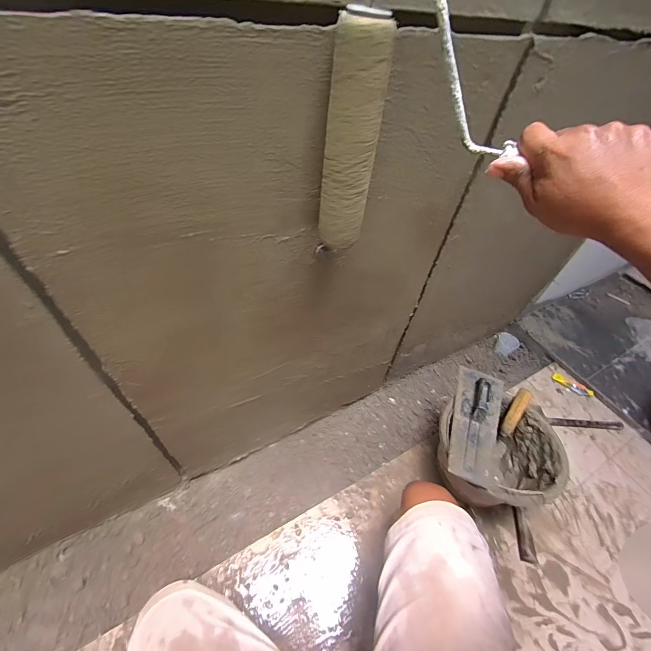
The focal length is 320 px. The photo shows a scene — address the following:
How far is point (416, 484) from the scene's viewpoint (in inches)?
25.11

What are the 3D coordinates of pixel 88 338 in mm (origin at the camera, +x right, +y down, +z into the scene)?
(-297, 16, 399)

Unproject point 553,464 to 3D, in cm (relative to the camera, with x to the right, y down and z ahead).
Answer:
(52.1, 31.8, 73.0)

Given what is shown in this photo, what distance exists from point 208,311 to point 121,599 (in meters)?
0.70

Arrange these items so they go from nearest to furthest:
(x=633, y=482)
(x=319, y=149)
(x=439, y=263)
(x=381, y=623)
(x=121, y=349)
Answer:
(x=319, y=149) → (x=121, y=349) → (x=381, y=623) → (x=439, y=263) → (x=633, y=482)

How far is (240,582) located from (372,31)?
35.78 inches

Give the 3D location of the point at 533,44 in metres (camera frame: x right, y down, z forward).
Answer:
(0.267, -0.361, 0.409)

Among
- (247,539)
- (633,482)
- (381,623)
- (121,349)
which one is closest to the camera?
(121,349)

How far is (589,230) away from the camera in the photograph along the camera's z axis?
269mm

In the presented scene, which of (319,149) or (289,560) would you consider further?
(289,560)

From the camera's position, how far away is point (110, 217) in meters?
0.32

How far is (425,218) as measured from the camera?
0.56 meters

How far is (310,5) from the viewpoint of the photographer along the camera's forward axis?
0.28m

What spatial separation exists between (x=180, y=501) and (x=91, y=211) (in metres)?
0.76

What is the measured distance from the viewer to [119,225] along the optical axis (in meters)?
0.33

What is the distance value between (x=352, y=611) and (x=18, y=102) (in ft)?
3.00

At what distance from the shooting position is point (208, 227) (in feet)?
1.22

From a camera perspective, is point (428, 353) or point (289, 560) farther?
point (428, 353)

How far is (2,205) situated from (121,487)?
0.65 meters

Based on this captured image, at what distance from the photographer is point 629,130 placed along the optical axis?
10.04 inches

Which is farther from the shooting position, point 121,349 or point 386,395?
point 386,395

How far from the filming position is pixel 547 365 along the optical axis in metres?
1.15

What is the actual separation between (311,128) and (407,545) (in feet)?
2.08
